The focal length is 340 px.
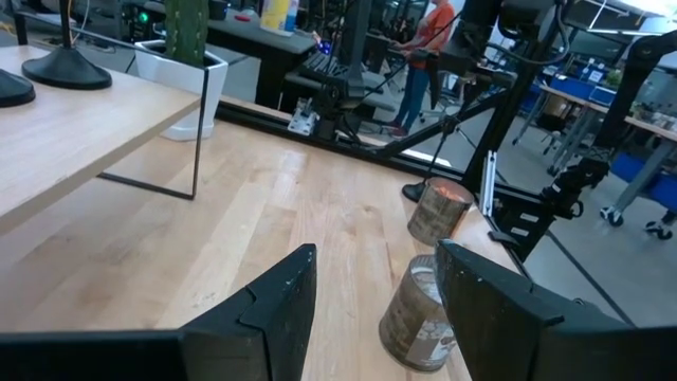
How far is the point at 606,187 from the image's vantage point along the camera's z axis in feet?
16.22

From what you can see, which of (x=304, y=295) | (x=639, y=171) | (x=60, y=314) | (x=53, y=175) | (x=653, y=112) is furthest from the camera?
(x=639, y=171)

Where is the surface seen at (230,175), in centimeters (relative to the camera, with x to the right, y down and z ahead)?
(-18.1, -3.1, 55.9)

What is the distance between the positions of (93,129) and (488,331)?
304mm

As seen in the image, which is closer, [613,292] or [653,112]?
[613,292]

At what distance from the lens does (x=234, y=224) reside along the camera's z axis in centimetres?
45.2

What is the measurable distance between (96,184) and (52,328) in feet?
0.73

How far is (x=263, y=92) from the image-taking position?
1.09 metres

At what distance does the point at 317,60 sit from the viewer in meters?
1.17

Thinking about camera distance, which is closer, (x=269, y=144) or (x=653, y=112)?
(x=269, y=144)

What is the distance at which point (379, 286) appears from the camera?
1.406 ft

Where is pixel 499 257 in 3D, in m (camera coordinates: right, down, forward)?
(0.273, 0.109, 0.588)

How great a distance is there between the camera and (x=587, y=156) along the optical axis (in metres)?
0.80

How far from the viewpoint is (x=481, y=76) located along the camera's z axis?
0.56 meters

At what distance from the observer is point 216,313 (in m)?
0.06

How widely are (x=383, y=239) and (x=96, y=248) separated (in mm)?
363

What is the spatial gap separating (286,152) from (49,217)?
16.00 inches
